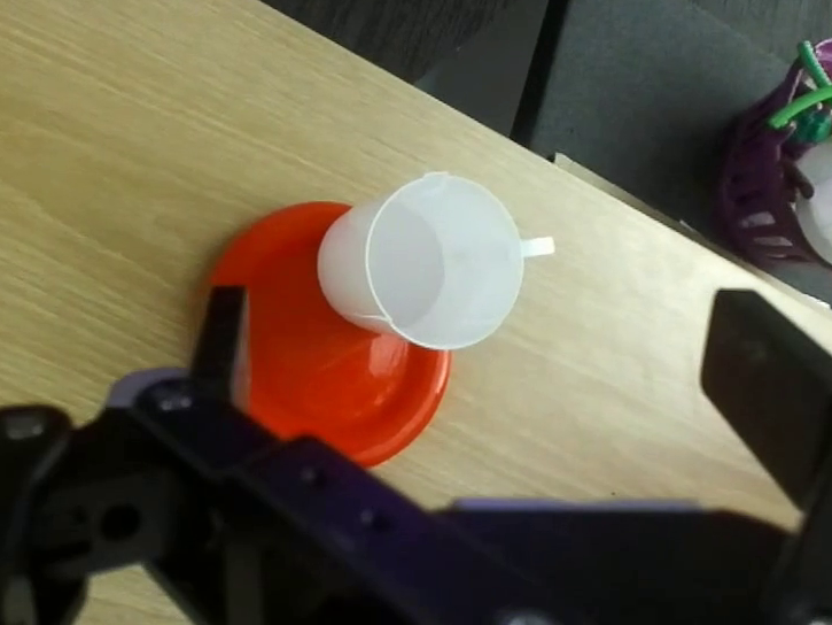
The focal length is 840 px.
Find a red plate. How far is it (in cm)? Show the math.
Position in the image: (349, 385)
Opposite edges: (245, 232), (397, 451)
Span in the image = sqrt((397 - 245)**2 + (451 - 232)**2) = 267 px
True span ~ 13.2 cm
Depth = focal length * true span / span in the image = 840 * 13.2 / 267 = 41.5 cm
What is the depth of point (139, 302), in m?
0.40
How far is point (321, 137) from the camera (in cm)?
45.7
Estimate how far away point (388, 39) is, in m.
1.48
